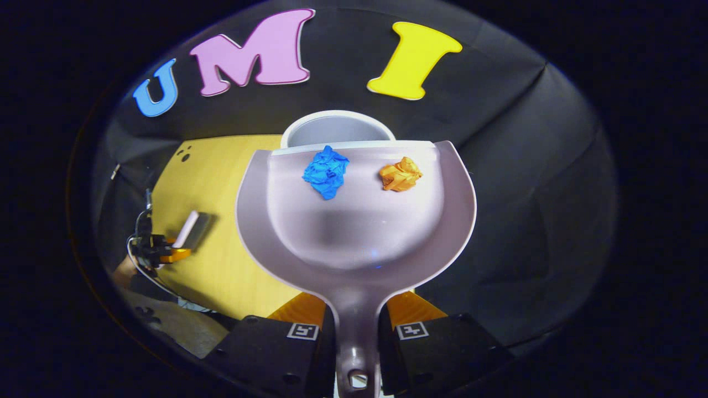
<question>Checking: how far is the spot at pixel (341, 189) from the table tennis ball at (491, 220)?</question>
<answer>I can't spot any table tennis ball.</answer>
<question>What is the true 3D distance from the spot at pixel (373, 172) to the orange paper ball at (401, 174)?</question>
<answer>Around 27 mm.</answer>
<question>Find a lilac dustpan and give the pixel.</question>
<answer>(354, 231)</answer>
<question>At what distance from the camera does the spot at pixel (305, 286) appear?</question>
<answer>Depth: 106 mm.</answer>
